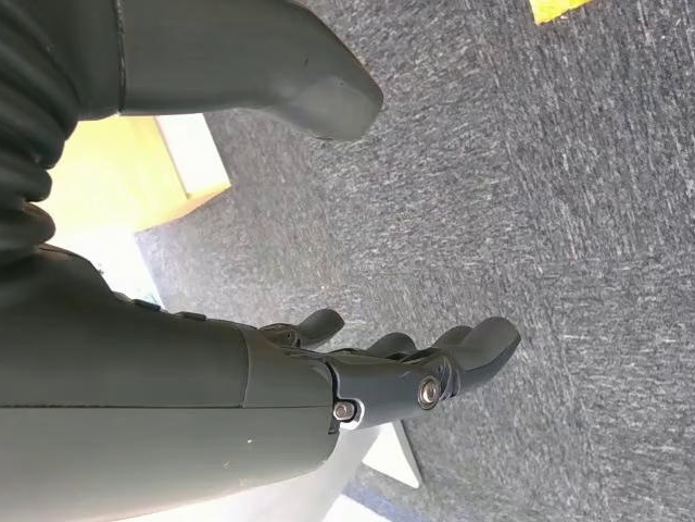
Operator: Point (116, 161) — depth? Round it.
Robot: About 148 cm.
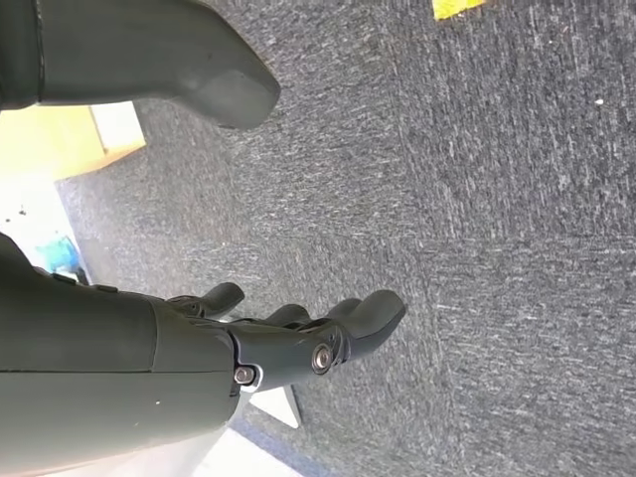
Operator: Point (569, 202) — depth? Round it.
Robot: About 60 cm.
